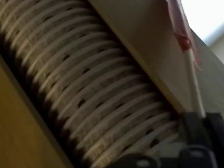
Can you tell if the spot at pixel <209, 29> is closer to the camera than the spot at pixel <18, 12>?
Nope.
Can you tell if the spot at pixel <21, 58> is closer to the camera than the spot at pixel <182, 154>?
Nope.
Can you tell if the spot at pixel <132, 129> is closer to the camera than the spot at pixel <54, 17>?
Yep.
How far is the spot at pixel <133, 77> from me, looking through this camera?
284 mm.
how far away is the spot at pixel <18, 12> from the spot at pixel <132, 129>
135 mm.
